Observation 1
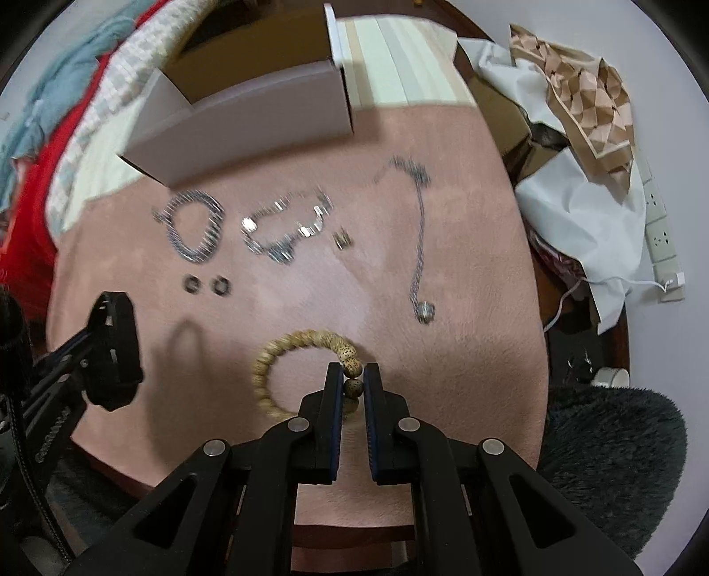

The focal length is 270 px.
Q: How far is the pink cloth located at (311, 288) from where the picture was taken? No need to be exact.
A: ~0.18 m
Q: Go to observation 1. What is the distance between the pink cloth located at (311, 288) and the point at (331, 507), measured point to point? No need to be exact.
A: ~0.16 m
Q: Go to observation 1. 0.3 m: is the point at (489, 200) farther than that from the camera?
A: no
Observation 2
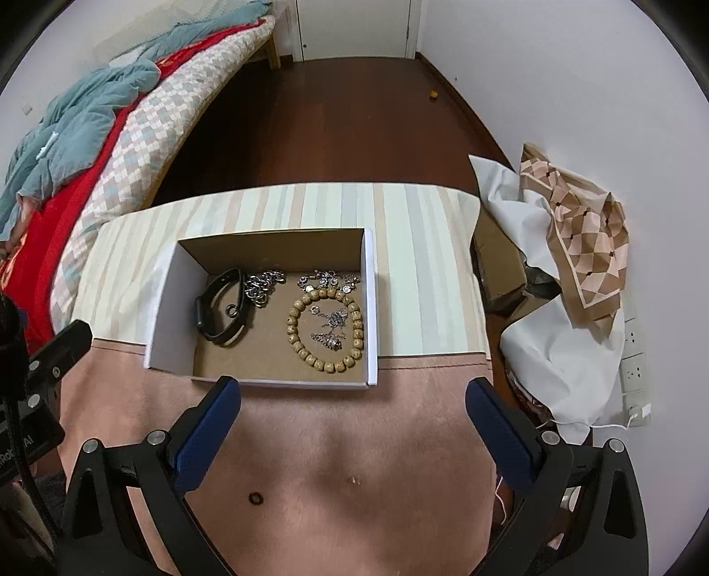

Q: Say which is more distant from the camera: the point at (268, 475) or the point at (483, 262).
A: the point at (483, 262)
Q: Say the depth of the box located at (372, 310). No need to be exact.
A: ~0.19 m
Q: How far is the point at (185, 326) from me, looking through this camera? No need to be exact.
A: ~0.23 m
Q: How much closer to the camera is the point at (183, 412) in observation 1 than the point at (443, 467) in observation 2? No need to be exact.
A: 0.03 m
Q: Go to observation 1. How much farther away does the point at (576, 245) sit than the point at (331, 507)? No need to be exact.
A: ~0.25 m
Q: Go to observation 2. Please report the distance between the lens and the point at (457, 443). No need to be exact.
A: ~0.21 m
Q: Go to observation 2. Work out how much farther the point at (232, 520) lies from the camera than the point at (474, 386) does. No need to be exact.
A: ~0.08 m
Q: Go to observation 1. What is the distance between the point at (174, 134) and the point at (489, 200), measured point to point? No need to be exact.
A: ~0.24 m
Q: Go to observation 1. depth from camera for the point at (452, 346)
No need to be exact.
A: ~0.16 m
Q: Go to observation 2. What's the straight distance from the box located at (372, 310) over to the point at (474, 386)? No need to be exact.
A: ~0.10 m
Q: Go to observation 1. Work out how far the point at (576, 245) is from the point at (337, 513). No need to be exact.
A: ~0.60 m
